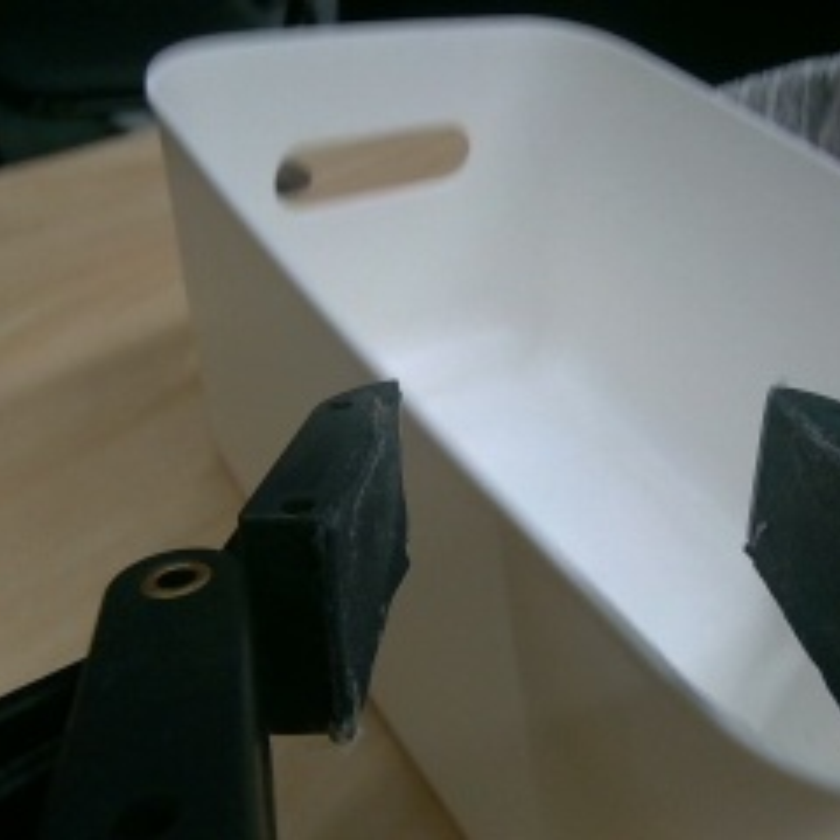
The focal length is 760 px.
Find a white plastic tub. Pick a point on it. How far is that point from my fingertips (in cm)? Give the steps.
Where the fingertips would meet: at (575, 471), depth ≈ 11.4 cm
White plastic tub: at (638, 267), depth ≈ 32.7 cm
Forward = object depth - fingertip depth = 32.7 - 11.4 = 21.3 cm
Right of the fingertips ≈ 4.5 cm
Down from the fingertips ≈ -7.3 cm
Straight-line distance = sqrt(forward^2 + right^2 + down^2) = sqrt(21.3^2 + 4.5^2 + (-7.3)^2) = 23.0 cm
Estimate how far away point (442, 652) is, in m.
0.179
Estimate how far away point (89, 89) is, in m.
0.876
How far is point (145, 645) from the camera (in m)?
0.060
